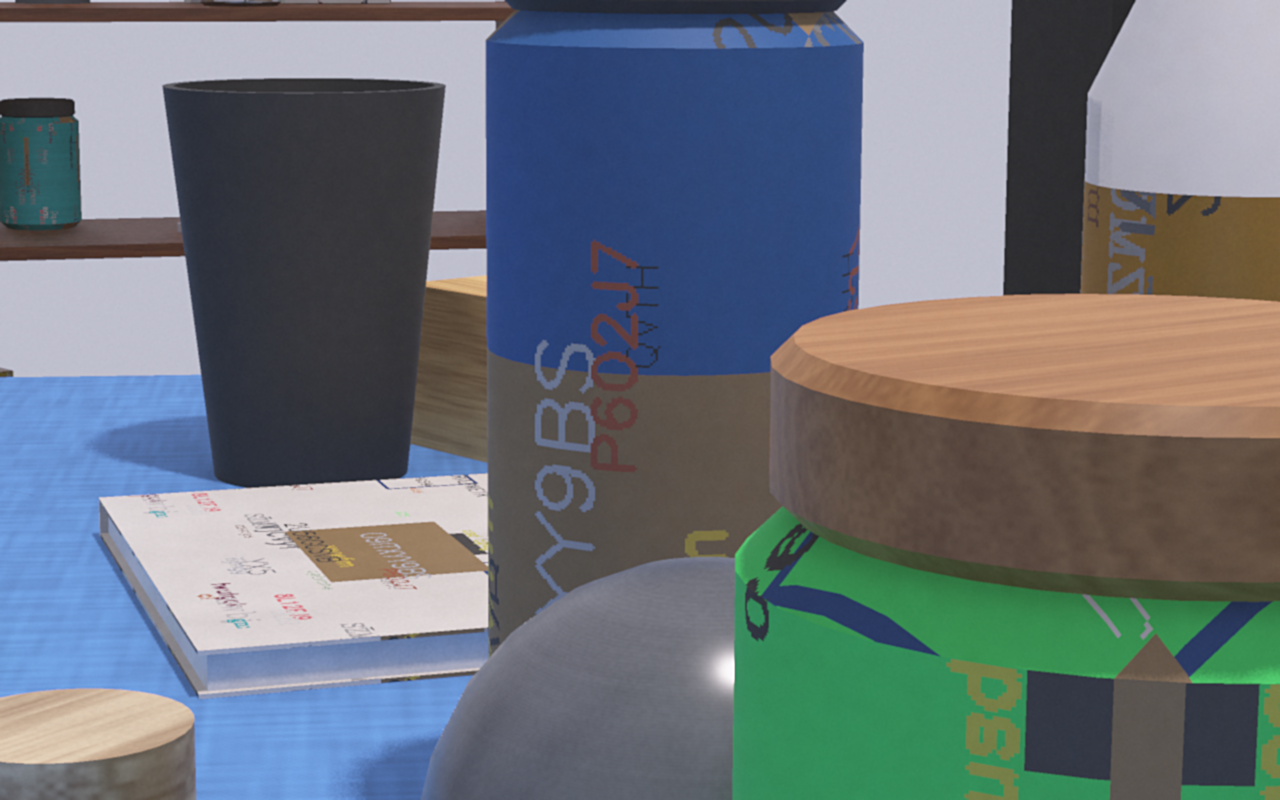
The distance from the camera to the cup at (307, 268) is 0.69 metres.
By my estimate, the spot at (699, 409) is 0.41 metres from the camera.
The depth of the spot at (1072, 272) exceeds that of the spot at (475, 217) by 1.25 metres.
Measured from the camera, the spot at (23, 518) is 0.68 metres away.
